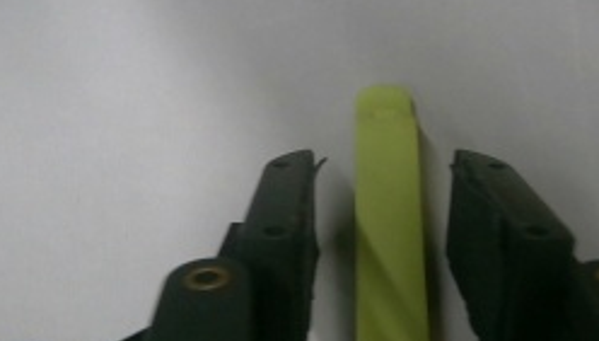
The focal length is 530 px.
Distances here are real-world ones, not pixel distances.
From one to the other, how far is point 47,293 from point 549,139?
0.114 m

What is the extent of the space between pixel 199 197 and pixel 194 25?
0.049m

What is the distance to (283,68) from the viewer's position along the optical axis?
0.431ft

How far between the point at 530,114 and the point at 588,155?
1.6cm

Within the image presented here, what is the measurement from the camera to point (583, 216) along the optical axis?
10.7 cm

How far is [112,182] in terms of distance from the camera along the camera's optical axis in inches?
4.85

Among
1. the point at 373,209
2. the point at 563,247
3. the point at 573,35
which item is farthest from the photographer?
the point at 573,35

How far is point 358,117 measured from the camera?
118mm

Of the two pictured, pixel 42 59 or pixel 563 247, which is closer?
pixel 563 247

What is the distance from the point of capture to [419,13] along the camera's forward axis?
134mm

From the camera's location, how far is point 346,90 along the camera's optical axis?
0.127 metres

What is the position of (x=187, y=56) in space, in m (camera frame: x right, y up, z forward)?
(-0.028, 0.029, 0.136)

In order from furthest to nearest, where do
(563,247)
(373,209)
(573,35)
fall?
(573,35) > (373,209) > (563,247)

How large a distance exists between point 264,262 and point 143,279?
5.3 centimetres

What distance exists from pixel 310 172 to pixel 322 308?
0.104 feet

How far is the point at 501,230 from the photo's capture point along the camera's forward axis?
0.072 m

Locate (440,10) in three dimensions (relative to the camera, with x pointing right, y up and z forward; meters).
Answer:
(0.037, 0.041, 0.134)

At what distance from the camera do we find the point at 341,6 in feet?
0.452

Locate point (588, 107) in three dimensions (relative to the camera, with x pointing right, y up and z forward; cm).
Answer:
(6.7, 1.5, 11.7)

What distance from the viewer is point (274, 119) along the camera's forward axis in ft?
0.412

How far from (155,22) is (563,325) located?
0.120 m

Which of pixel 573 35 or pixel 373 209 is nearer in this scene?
pixel 373 209
